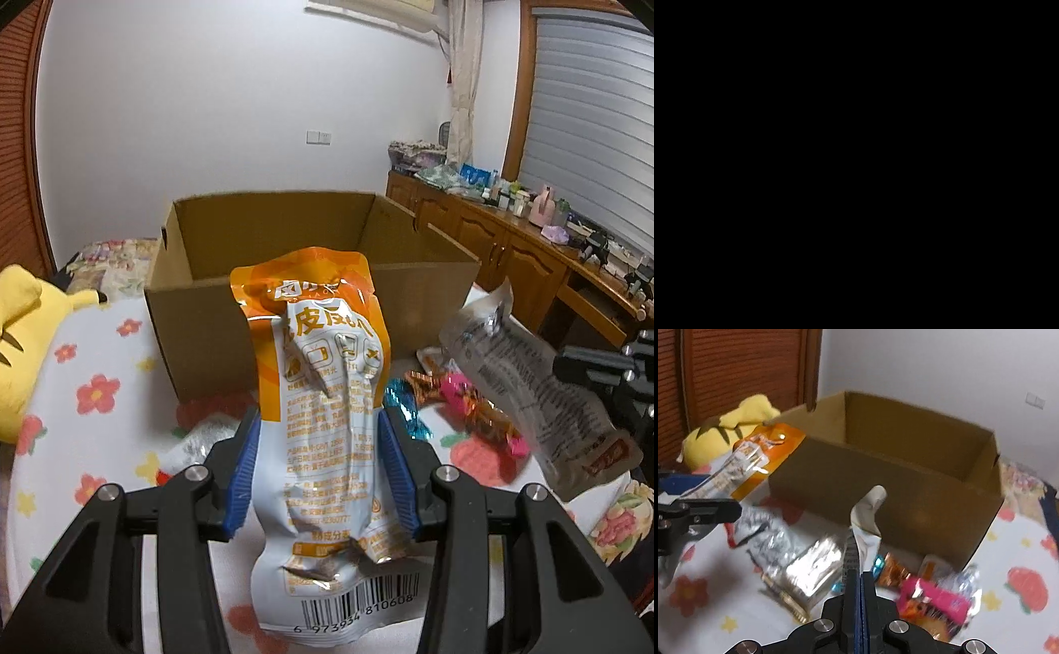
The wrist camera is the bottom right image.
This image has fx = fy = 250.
Operator: I'm trying to figure out if the box seen at (x=904, y=483) or the spot at (x=692, y=478) is closer to the camera. Which?
Robot: The spot at (x=692, y=478).
Operator: The flowered tablecloth seen at (x=720, y=607) is how far from the camera?
Robot: About 8.3 inches.
Operator: Guess how far the spot at (x=888, y=357) is from the lens.
Robot: About 74.5 inches.
Operator: How far off is the pink wrapper seen at (x=932, y=603) from whoever took this picture?
Robot: About 8.6 inches.
Operator: Am I right that the spot at (x=922, y=332) is closer to the camera than the spot at (x=875, y=470), or not?
Robot: No.
Operator: Can you tell if the spot at (x=983, y=638) is closer to the camera than the spot at (x=808, y=476)?
Robot: Yes.
Operator: Tell me the distance from the viewpoint to the spot at (x=1056, y=421).
Robot: About 58.0 inches.
